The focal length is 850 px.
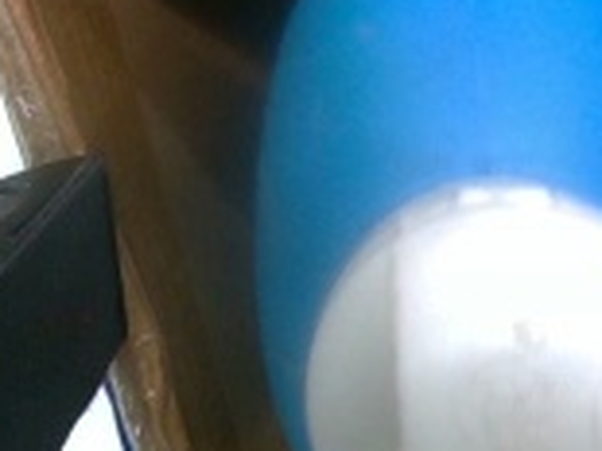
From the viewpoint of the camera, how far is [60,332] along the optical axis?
89 millimetres

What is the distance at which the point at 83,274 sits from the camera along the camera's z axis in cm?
9.4

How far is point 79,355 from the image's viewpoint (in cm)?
9.4

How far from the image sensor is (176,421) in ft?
0.441

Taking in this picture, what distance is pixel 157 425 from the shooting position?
0.398 feet

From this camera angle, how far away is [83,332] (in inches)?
3.72

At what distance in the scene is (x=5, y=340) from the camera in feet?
0.257

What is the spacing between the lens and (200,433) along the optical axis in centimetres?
13.9
